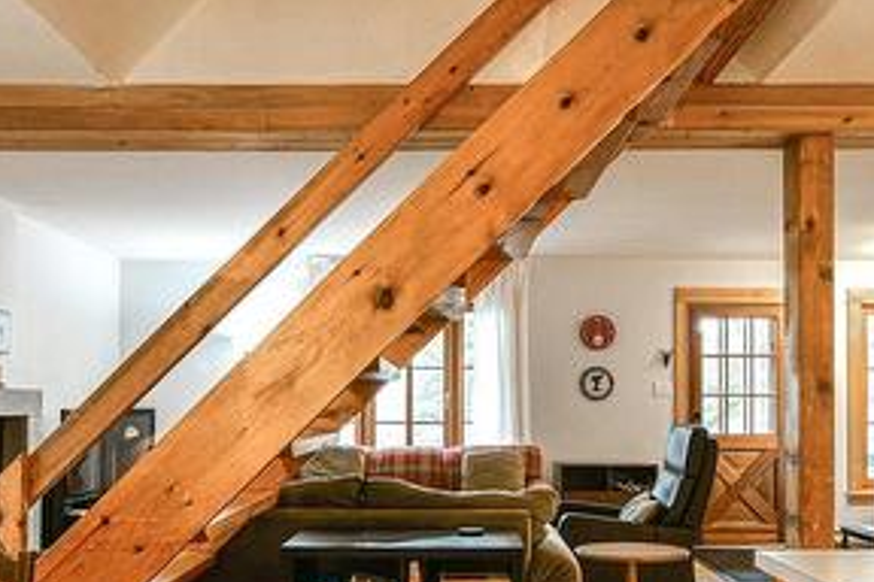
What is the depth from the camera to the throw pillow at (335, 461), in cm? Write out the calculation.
Edge pixels: (301, 461), (365, 460)
True span parallel to the image plane ≈ 38.4 cm
Span in the image = sqrt((365 - 301)^2 + (461 - 460)^2) = 64 px
Focal length ≈ 1070 px
Distance from the camera = focal length * true span / span in the image = 1070 * 38.4 / 64 = 642.0 cm
